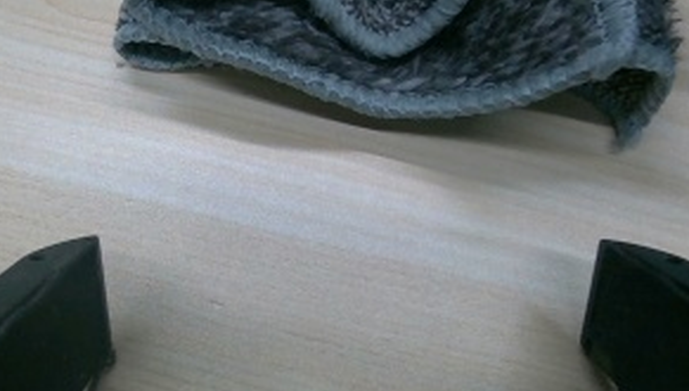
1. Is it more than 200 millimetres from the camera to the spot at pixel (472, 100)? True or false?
False
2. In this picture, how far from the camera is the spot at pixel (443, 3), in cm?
Around 11 centimetres
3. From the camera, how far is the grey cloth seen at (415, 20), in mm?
Around 111 millimetres
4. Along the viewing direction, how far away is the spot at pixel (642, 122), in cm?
Around 13 centimetres
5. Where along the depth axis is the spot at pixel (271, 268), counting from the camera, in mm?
Around 107 millimetres
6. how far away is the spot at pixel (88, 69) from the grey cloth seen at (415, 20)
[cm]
Around 8 centimetres
